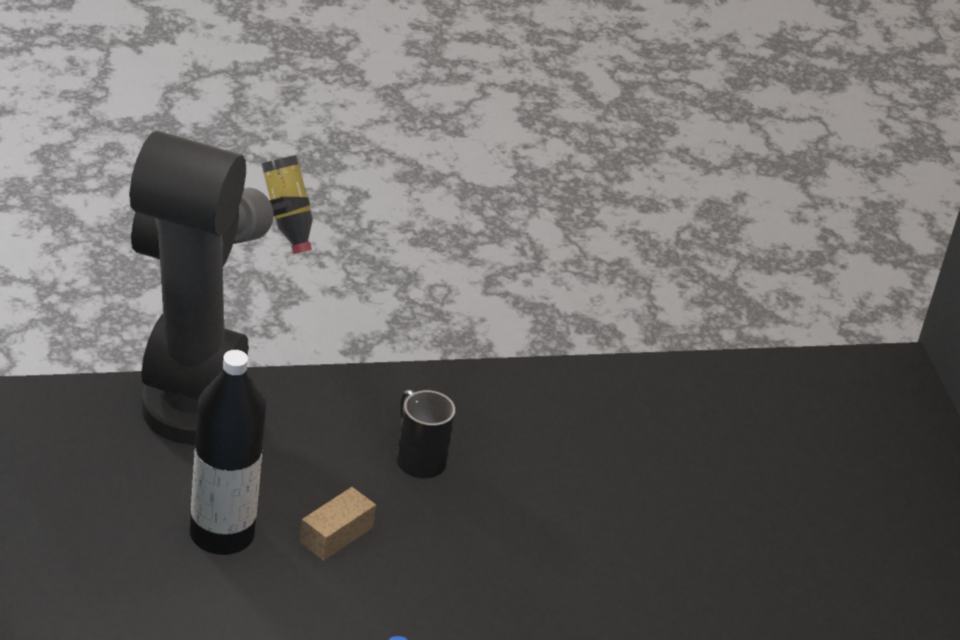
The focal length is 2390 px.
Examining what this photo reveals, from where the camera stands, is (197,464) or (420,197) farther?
(420,197)

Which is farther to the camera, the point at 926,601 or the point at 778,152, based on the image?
the point at 778,152

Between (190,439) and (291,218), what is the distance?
42.2 cm

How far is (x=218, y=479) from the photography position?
3109 millimetres

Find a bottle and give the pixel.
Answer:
[227, 459]

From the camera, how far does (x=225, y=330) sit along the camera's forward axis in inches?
130.94

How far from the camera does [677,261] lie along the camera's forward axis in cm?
523.1

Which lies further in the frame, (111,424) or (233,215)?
(111,424)

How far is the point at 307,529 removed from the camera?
3.205 meters

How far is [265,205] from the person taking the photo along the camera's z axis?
3.461 meters

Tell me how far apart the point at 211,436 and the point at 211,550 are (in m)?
0.202

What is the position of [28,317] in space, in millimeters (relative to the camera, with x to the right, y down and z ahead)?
(-911, -5, 4818)

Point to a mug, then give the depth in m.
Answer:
[425, 433], 3.305 m

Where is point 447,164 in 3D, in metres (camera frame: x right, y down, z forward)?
(-0.074, -0.352, 5.403)

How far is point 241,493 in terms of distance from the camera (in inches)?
123.31

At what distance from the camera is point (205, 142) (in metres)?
5.353

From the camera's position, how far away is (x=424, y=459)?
131.32 inches

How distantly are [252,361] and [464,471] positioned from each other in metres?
1.491

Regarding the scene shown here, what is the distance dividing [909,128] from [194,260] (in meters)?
3.010
